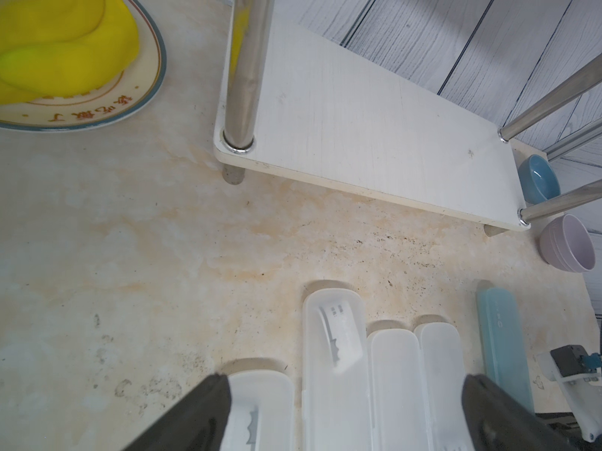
How far is the banana at (60, 69) from my fingertips?

approx. 298 millimeters

With 110 millimeters more along my pointing direction, would I still be short of the plate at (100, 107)? (Y/N)

Y

Estimate the sideways and vertical offset of the plate from the gripper's line of sight.

227 millimeters to the left, 85 millimeters up

